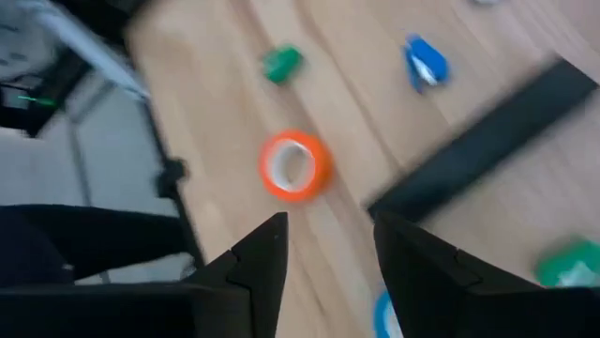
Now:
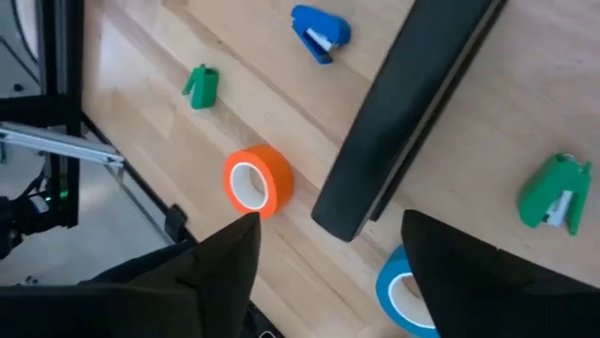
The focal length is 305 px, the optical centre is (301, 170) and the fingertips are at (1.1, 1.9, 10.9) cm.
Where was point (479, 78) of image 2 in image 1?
[544, 157]
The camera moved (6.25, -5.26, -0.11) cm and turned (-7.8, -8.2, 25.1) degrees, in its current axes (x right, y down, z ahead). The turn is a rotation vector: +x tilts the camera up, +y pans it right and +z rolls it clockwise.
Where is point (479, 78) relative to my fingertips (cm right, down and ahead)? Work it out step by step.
Match in image 1: (544, 157)
Lens distortion: small
Corrected for the turn = (544, 157) rotated by (7.8, 8.2, -25.1) degrees = (592, -21)
Parallax in x = 592 − 479 = 113 px
Pixels from centre = 592 − 301 = 291 px
Depth = (focal length × move right − pixels from centre × move ahead) ÷ parallax = (305 × 6.25 − 291 × (-0.11)) ÷ 113 = (1906.25 − (-32.01)) ÷ 113 = 1938.26 ÷ 113 = 17.2 cm
Right of the camera = (x − centre x) × depth ÷ focal length = (479 − 301) × 17.2 ÷ 305 = 10.0 cm
Down from the camera = (y − centre y) × depth ÷ focal length = (78 − 170) × 17.2 ÷ 305 = -5.2 cm
Offset = (right, down, depth) − fingertips = (10.0, -5.2, 17.2) − (1.1, 1.9, 10.9) = (8.9, -7.1, 6.3) cm
Is that point where the fingertips would close? no
